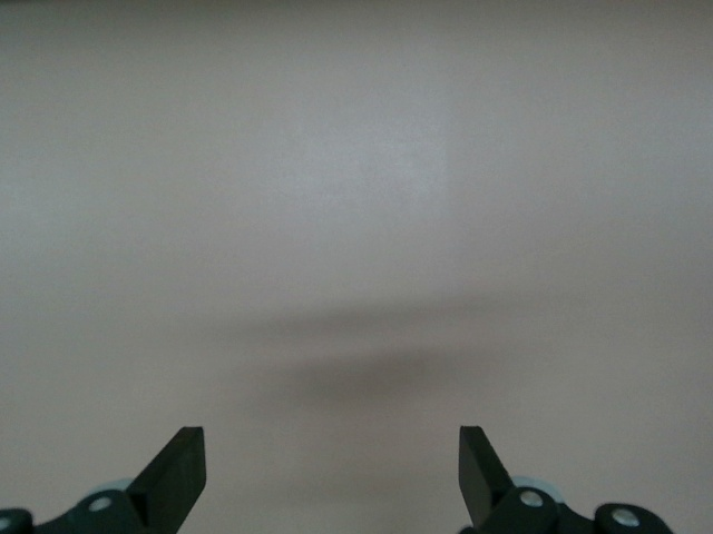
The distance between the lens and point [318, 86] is 20.9 in.
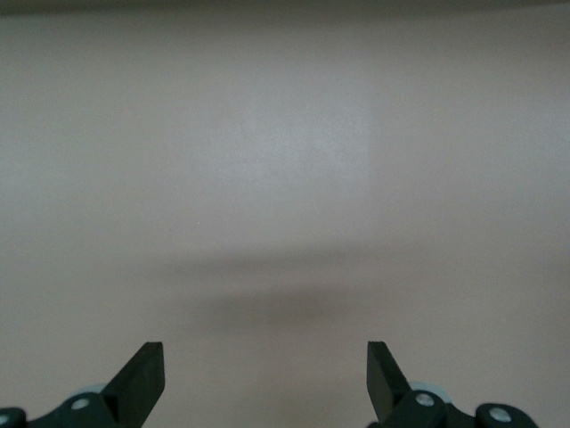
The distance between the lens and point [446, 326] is 22.2 in.
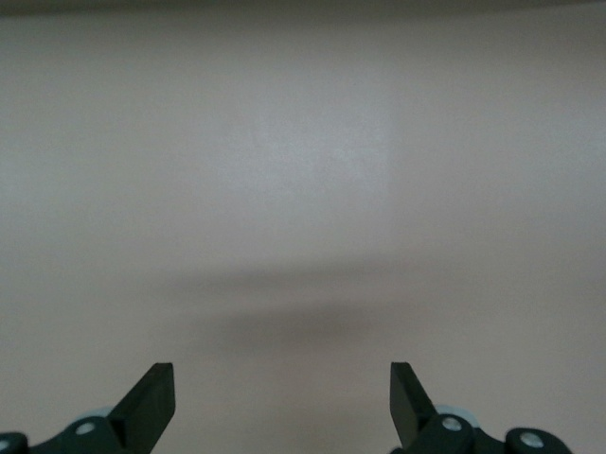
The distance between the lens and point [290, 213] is 21.4 in.
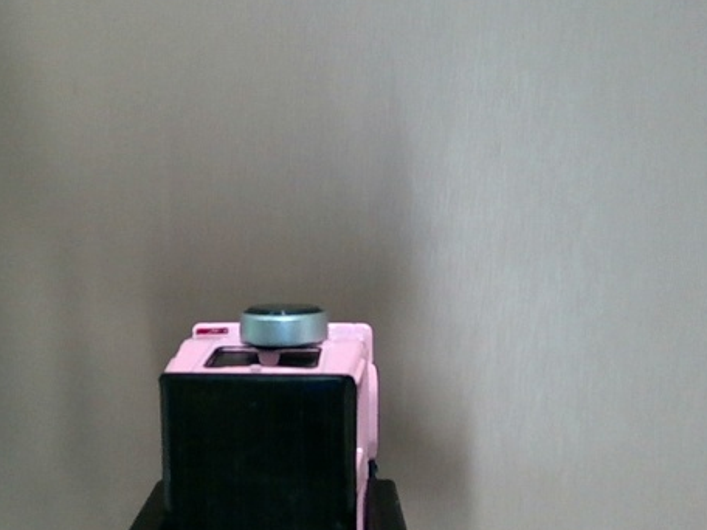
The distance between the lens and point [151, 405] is 6.8 in.
